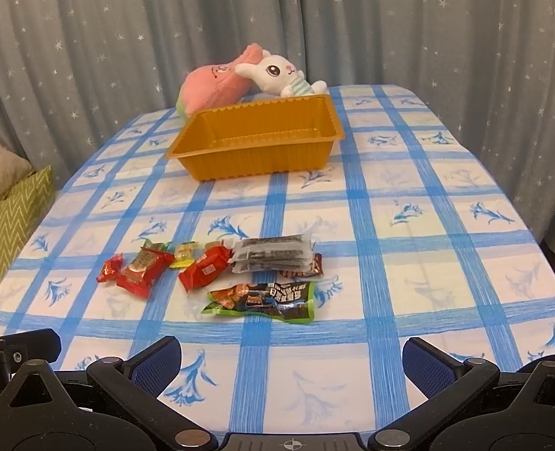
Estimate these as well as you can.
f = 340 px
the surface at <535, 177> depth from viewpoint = 98.5 centimeters
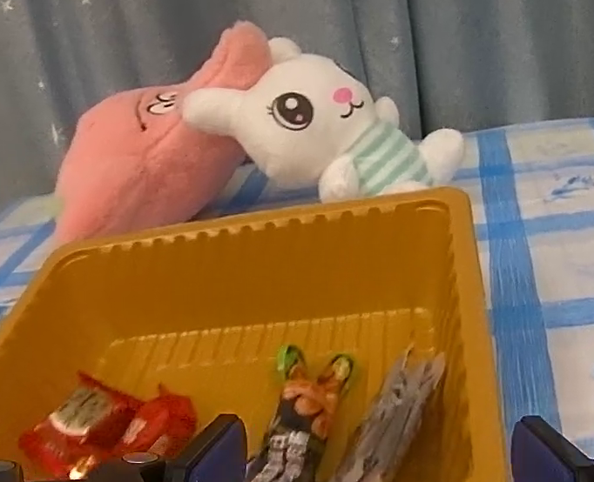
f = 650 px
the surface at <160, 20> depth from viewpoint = 72.0 centimeters
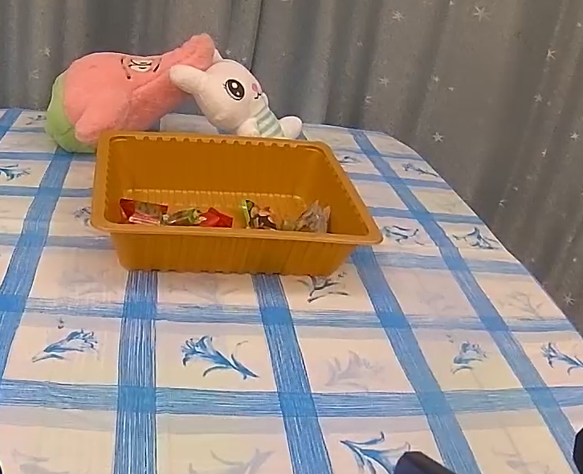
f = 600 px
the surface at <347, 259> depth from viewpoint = 63.9 centimeters
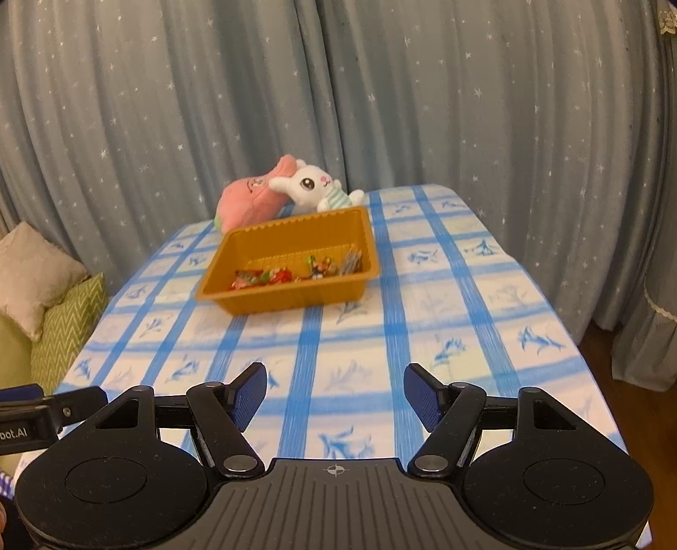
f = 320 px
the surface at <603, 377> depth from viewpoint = 96.8 centimeters
